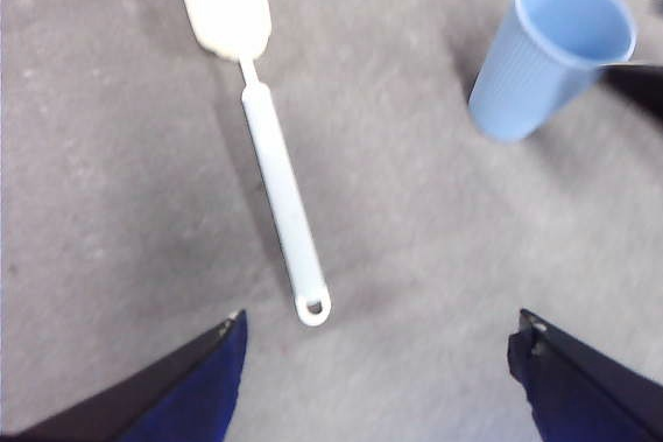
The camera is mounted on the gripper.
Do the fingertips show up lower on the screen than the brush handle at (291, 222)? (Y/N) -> Y
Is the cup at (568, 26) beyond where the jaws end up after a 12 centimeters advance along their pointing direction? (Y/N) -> Y
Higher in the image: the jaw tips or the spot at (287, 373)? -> the jaw tips
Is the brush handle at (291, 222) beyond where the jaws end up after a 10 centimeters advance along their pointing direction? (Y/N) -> Y
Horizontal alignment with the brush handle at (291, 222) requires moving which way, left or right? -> left
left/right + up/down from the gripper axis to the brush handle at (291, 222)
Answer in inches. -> 2.2 to the left, 1.8 down
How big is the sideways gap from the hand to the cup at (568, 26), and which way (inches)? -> 4.8 to the right
